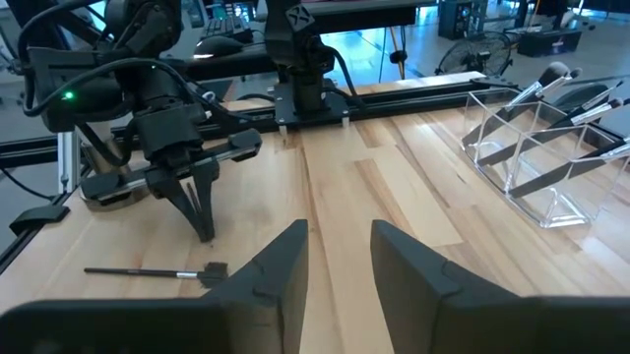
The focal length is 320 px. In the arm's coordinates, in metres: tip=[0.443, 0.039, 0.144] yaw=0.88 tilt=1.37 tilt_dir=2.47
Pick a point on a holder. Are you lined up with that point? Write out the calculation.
Holder: at (558, 198)
Where the gripper would land if lowered vertically: below the image
Offset right in the image ≈ 0.242 m
Offset up in the image ≈ 0.196 m
Image right, in the arm's axes = (cos(yaw), sin(yaw)) = (cos(0.88), sin(0.88)) = (0.637, 0.771)
Image up, in the arm's axes = (-sin(yaw), cos(yaw)) = (-0.771, 0.637)
Move = offset right × image right + offset up × image up = 0.242 × (0.637, 0.771) + 0.196 × (-0.771, 0.637) = (0.003, 0.311) m
Goal = tip + move = (0.443, 0.039) + (0.003, 0.311) = (0.446, 0.350) m
Distance to move = √(0.003² + 0.311²) = 0.311 m
Lined up (within 0.02 m)? 0.311 ≥ 0.02, so no
